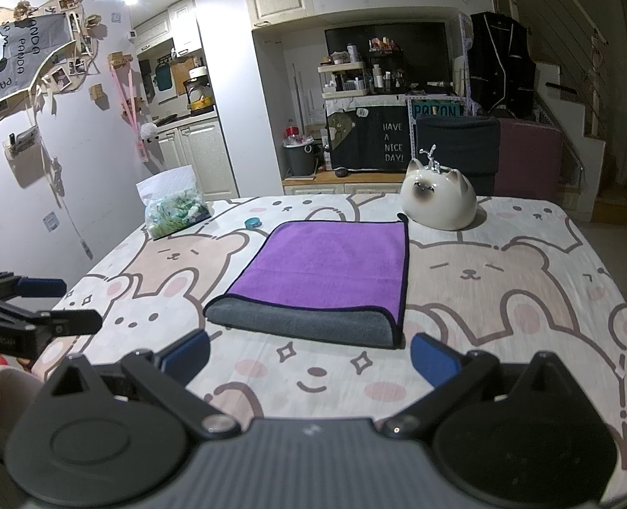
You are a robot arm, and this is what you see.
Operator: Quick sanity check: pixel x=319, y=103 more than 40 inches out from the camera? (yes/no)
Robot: Yes.
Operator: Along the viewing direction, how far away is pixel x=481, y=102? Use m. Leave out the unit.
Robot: 1.654
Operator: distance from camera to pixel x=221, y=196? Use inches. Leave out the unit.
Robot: 108.8
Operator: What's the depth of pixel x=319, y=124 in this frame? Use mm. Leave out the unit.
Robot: 2577
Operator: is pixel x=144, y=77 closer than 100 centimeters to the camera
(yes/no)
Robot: No.
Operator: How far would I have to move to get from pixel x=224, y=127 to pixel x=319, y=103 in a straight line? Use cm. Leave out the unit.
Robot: 84.1
